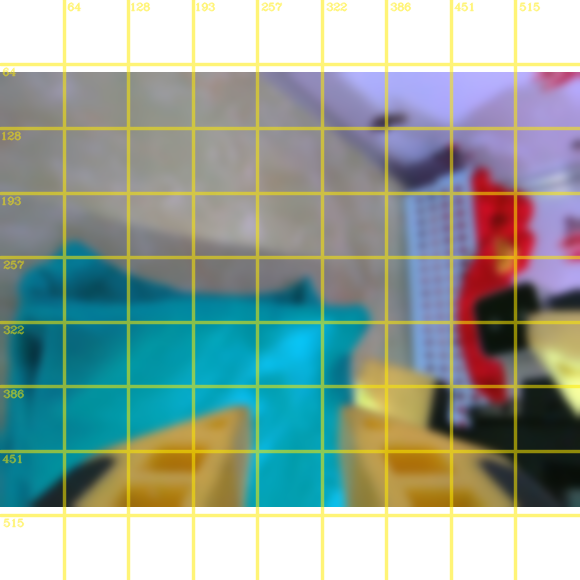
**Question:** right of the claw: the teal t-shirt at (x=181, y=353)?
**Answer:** no

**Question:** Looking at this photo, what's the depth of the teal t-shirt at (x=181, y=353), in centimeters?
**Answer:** The depth is 13.4cm.

